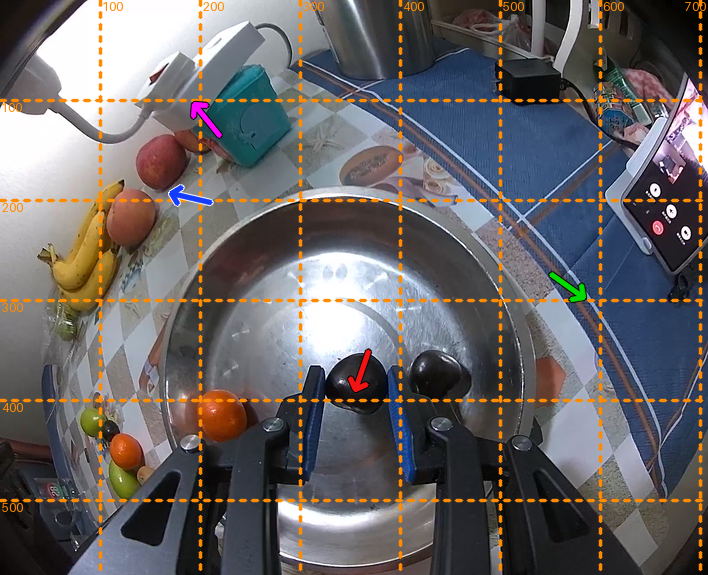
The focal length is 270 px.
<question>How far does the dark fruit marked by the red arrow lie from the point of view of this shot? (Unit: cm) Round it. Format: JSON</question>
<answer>{"result_cm": 11}</answer>
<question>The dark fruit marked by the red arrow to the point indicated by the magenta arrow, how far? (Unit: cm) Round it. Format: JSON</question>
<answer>{"result_cm": 22}</answer>
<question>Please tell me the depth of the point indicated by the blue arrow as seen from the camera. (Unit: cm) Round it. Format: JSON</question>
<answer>{"result_cm": 27}</answer>
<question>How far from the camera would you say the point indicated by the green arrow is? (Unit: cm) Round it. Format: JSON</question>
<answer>{"result_cm": 13}</answer>
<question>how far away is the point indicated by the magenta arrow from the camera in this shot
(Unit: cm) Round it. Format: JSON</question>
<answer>{"result_cm": 14}</answer>
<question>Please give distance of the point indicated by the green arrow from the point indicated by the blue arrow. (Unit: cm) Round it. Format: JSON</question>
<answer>{"result_cm": 43}</answer>
